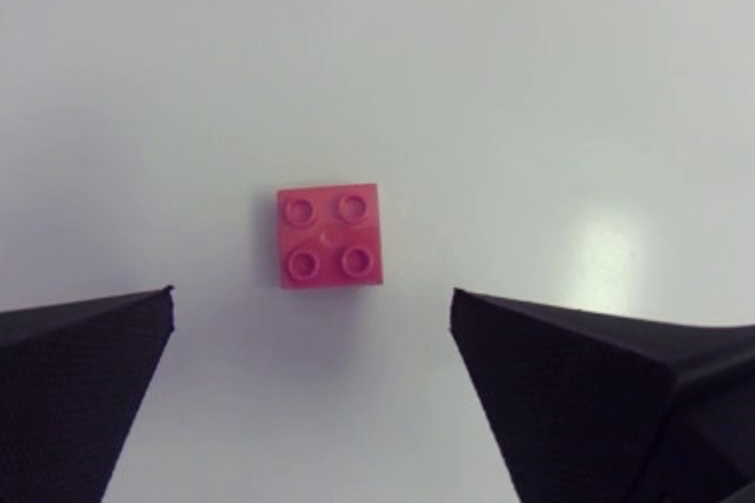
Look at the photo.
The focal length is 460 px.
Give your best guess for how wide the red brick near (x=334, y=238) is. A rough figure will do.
31mm.

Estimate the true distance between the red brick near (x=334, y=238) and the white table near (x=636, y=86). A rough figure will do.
144mm.

